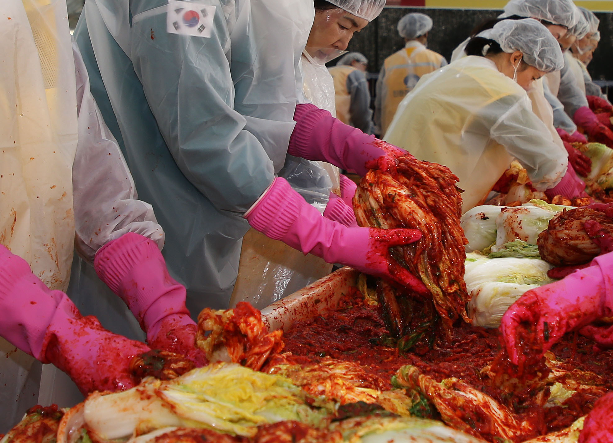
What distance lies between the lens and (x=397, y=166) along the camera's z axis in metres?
3.36

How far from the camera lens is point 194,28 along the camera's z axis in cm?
308

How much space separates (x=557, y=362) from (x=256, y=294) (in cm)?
165

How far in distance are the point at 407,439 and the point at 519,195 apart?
4.59m

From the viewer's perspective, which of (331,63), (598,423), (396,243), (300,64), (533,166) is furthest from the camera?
(331,63)

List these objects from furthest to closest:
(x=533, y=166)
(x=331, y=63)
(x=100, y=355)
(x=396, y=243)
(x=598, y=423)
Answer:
1. (x=331, y=63)
2. (x=533, y=166)
3. (x=396, y=243)
4. (x=100, y=355)
5. (x=598, y=423)

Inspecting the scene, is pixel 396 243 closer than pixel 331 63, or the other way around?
pixel 396 243

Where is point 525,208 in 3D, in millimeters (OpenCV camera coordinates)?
(1150, -65, 4604)

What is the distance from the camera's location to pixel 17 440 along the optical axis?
1.94 meters

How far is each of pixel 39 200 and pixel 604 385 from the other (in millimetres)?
1706

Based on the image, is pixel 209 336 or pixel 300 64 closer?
pixel 209 336

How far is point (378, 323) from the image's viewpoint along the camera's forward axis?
3.28 metres

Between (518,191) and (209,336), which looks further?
(518,191)

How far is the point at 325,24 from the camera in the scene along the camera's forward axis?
5.24 metres

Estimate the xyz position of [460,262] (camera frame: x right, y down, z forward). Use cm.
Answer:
(54, 14, 312)

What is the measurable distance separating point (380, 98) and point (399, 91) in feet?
3.79

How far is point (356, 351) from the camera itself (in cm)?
296

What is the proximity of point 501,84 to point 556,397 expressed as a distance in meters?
3.49

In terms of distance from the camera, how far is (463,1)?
17.1m

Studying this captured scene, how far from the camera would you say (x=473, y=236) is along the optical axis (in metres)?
4.67

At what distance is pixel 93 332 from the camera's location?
2.26 metres

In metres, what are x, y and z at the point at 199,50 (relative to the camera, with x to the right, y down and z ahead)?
(-0.37, -0.59, 3.09)

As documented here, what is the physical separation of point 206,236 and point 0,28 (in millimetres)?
1292
